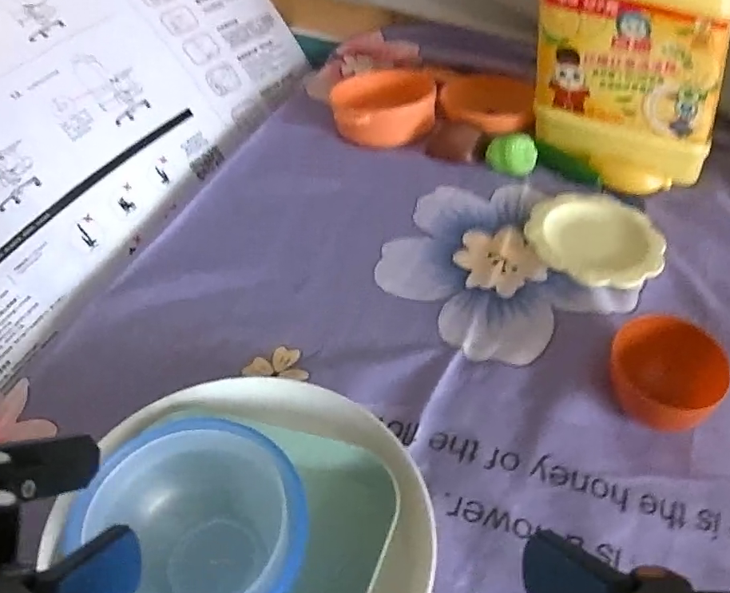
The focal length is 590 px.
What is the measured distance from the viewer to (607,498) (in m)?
0.255

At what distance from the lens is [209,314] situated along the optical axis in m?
0.379

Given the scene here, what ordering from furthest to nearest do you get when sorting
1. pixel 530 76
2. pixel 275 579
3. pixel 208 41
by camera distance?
pixel 208 41
pixel 530 76
pixel 275 579

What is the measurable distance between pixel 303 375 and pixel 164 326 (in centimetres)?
11.2

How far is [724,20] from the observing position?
0.335 meters

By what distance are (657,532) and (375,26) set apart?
1.893ft

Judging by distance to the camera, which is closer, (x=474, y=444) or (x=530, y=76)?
(x=474, y=444)

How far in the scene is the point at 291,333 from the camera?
0.357m

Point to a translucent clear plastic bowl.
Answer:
[187, 527]

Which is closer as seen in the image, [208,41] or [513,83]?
[513,83]

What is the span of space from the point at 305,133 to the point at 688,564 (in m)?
0.456

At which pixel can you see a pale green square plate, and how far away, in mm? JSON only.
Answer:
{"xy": [355, 527], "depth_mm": 244}

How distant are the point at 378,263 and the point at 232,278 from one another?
0.100 meters

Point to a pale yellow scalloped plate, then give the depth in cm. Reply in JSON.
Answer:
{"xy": [594, 239], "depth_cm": 39.1}

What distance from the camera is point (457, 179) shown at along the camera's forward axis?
45.7cm

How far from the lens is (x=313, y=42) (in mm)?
690

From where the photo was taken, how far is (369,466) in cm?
26.4

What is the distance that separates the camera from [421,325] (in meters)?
0.351

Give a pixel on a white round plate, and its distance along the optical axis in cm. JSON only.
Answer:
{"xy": [388, 456], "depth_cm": 26.5}

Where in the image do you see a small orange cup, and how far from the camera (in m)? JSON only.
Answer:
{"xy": [672, 371], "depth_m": 0.289}

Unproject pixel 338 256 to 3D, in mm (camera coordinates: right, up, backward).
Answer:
(-18, 27, -406)

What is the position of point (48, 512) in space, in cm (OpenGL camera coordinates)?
(-17.8, -11.7, -28.3)
